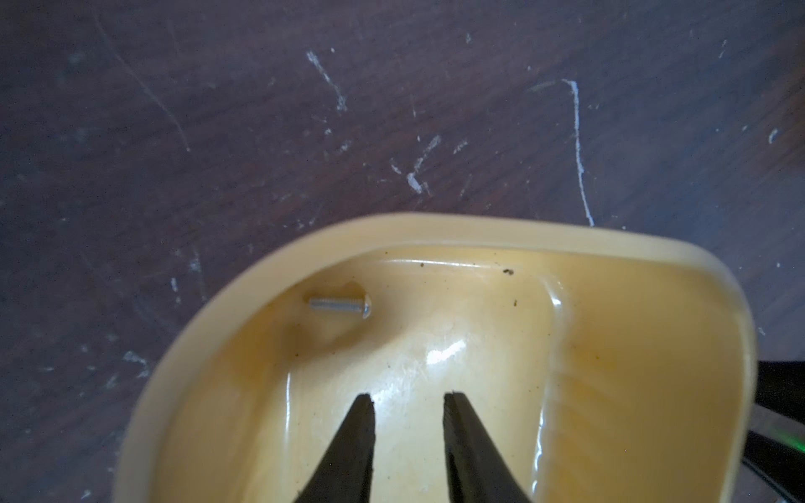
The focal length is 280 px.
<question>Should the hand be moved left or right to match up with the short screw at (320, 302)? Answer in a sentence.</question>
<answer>The side of the gripper that the short screw at (320, 302) is on is the left.</answer>
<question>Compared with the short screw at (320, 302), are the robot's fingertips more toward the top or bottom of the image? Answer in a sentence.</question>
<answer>The robot's fingertips are nearer the bottom of the image than the short screw at (320, 302).</answer>
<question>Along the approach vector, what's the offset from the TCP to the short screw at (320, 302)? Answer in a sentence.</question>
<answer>Measured along the approach axis, the fingertips are short of the short screw at (320, 302) by 27 millimetres.</answer>
